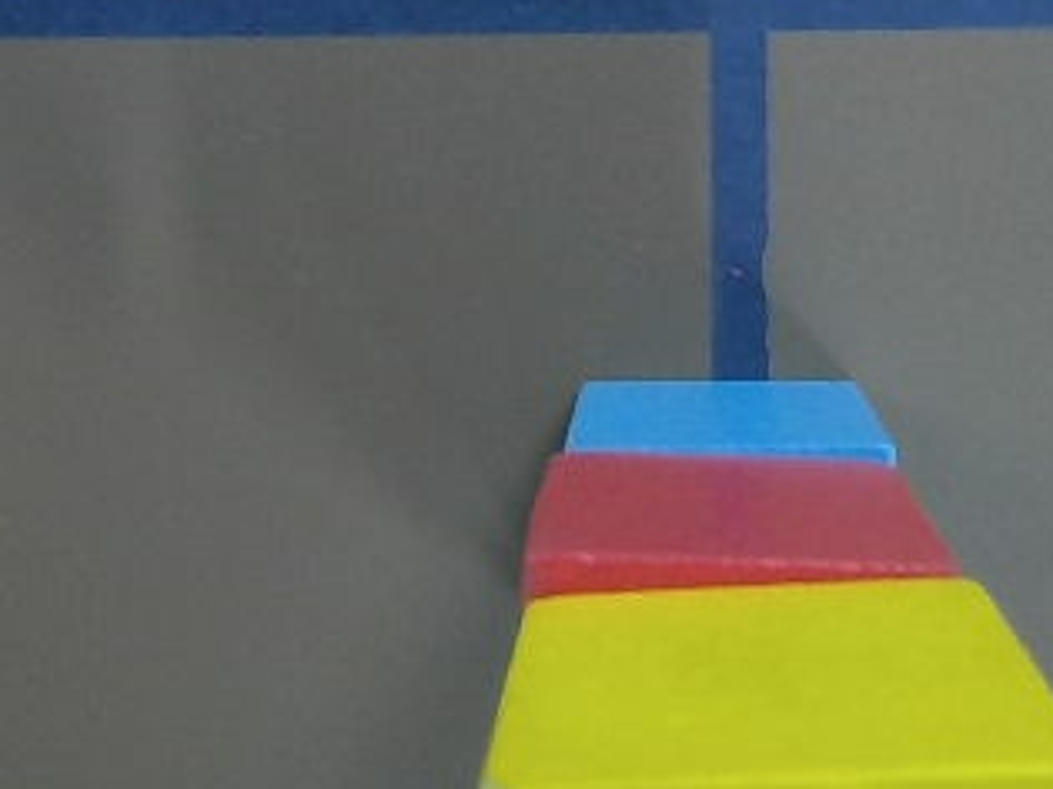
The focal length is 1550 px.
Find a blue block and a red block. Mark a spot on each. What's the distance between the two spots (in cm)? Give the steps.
Blue block: pixel (623, 416), depth: about 24.7 cm
Red block: pixel (623, 523), depth: about 19.2 cm
Offset in the image plane: about 0.6 cm
Depth offset = 24.7 - 19.2 = 5.5 cm
Distance = sqrt(offset in the image plane^2 + depth offset^2) = sqrt(0.6^2 + 5.5^2) = 5.5 cm
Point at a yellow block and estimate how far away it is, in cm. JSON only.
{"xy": [780, 783], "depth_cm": 13.5}
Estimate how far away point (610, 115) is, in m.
0.268
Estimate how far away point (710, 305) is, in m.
0.272
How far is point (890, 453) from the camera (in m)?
0.224
